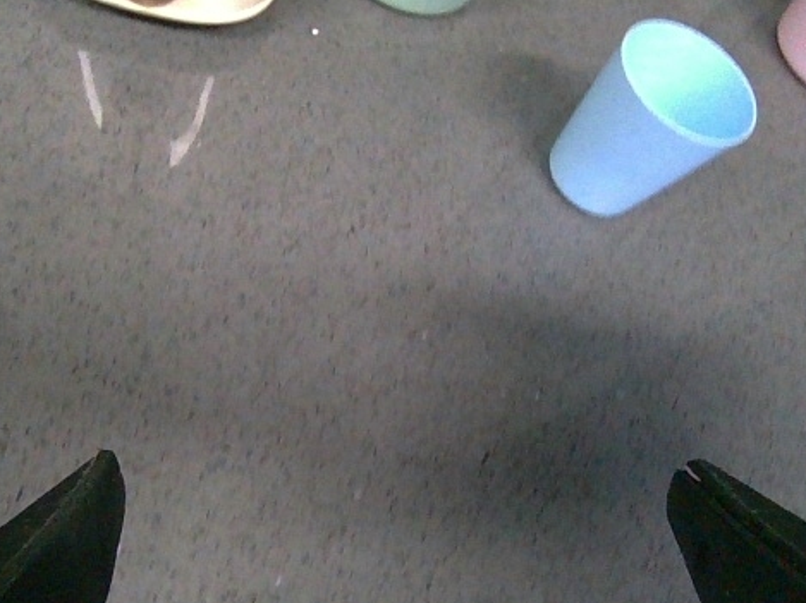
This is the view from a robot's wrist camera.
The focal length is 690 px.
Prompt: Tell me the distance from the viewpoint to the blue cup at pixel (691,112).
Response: 36.7 centimeters

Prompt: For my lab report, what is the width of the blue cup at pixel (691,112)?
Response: 6.6 centimeters

